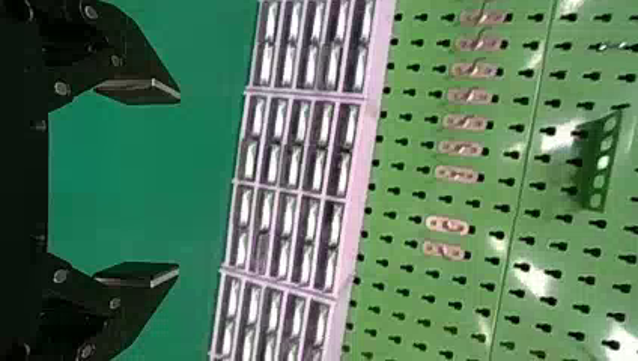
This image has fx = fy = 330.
Q1. Camera distance of the spot at column 241, row 184?
A1. 23.2 inches

Q2. What's the 3D distance the spot at column 227, row 20 to the spot at column 435, row 266?
A2. 22.8 inches

Q3. Relative to the spot at column 77, row 224, how far back does the spot at column 435, row 266 sit?
A3. 10.3 inches

Q4. Camera-to-spot at column 426, row 227 range?
A4. 25.0 inches

Q5. depth of the spot at column 173, row 71
A5. 17.5 inches

Q6. Along the viewing direction, how far away is the spot at column 313, row 300?
A6. 21.7 inches

